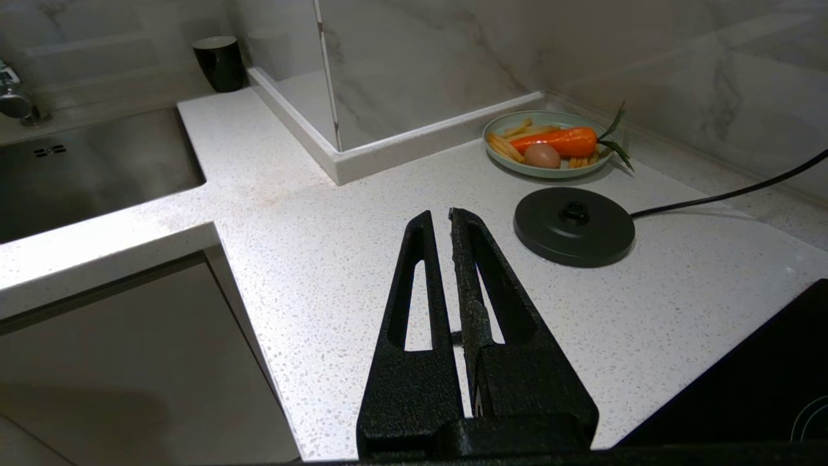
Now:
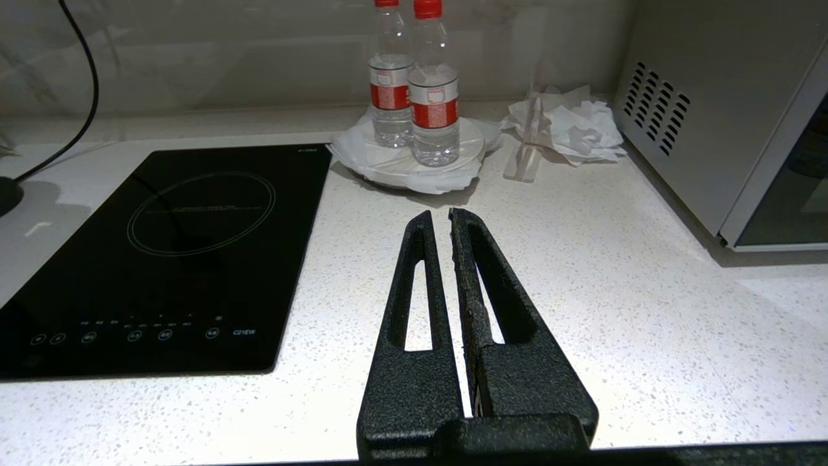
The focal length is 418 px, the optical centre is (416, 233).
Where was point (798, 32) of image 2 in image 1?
out of view
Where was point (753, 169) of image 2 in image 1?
out of view
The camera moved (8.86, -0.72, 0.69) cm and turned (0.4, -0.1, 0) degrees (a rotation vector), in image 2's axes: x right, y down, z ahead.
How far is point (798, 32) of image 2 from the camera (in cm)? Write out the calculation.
In image 1: out of view, so can't triangulate
Depth ≈ 34.4 cm
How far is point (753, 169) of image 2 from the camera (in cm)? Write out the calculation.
In image 1: out of view, so can't triangulate
Depth ≈ 39.9 cm
